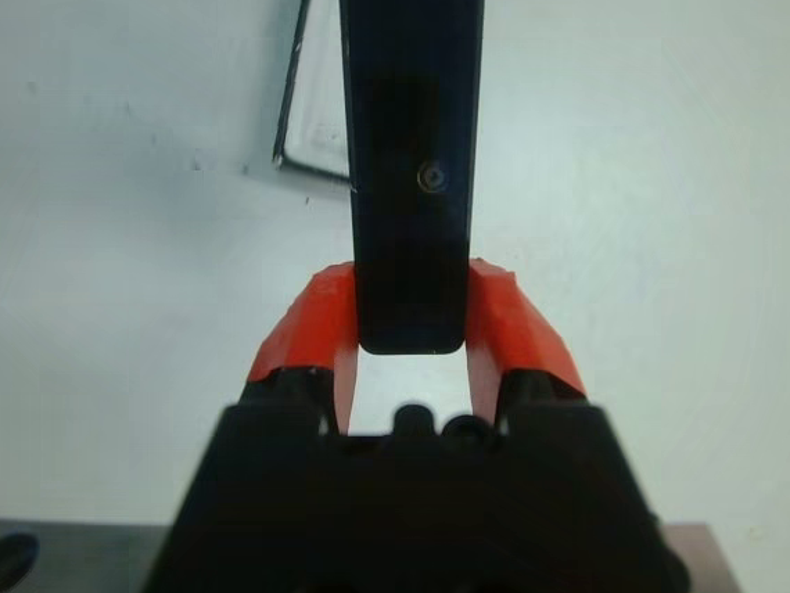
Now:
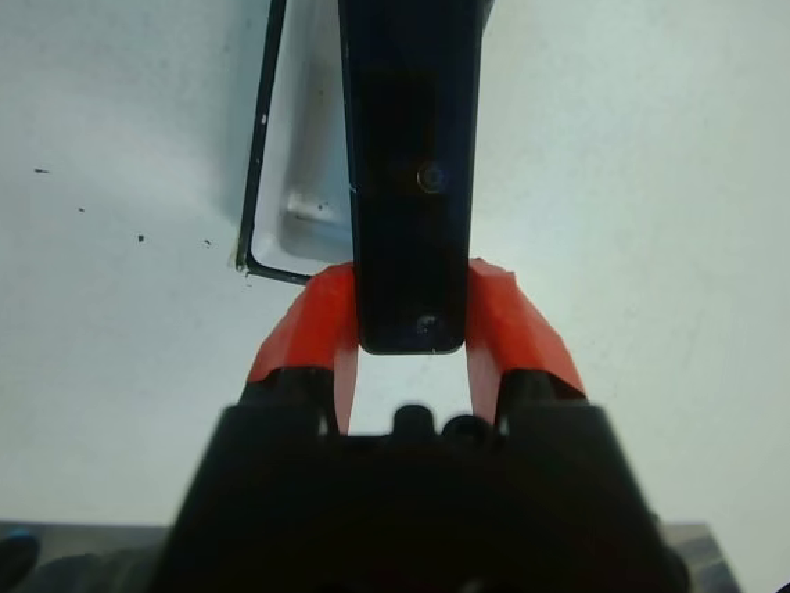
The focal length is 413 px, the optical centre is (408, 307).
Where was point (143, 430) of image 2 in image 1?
[171, 369]
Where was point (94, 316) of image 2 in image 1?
[148, 239]
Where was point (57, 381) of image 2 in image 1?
[102, 310]
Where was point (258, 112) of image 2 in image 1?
[286, 69]
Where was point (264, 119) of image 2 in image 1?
[290, 70]
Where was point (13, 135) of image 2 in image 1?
[115, 87]
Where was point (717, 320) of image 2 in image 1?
[658, 239]
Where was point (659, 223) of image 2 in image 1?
[580, 150]
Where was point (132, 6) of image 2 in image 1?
[209, 6]
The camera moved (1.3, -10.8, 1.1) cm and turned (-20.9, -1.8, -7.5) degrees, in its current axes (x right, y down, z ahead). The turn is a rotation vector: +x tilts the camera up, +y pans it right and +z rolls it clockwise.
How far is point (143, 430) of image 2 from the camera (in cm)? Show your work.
Same point in image 1: (171, 369)
Lens distortion: small
Corrected for the turn = (171, 369) rotated by (20.9, 1.8, 7.5) degrees = (186, 186)
Disparity in y = 186 - 430 = -244 px
Pixels from centre = 186 - 307 = -121 px
Depth = (focal length · move down - pixels from centre · move ahead) / disparity = (413 · (-10.8) - (-121) · 1.1) / (-244) = (-4460.4 - (-133.1)) / (-244) = -4327.3 / (-244) = 17.7 cm
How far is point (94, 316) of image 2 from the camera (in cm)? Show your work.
Same point in image 1: (148, 239)
Lens distortion: small
Corrected for the turn = (148, 239) rotated by (20.9, 1.8, 7.5) degrees = (150, 30)
Disparity in y = 30 - 316 = -286 px
Pixels from centre = 30 - 307 = -277 px
Depth = (focal length · move down - pixels from centre · move ahead) / disparity = (413 · (-10.8) - (-277) · 1.1) / (-286) = (-4460.4 - (-304.7)) / (-286) = -4155.7 / (-286) = 14.5 cm
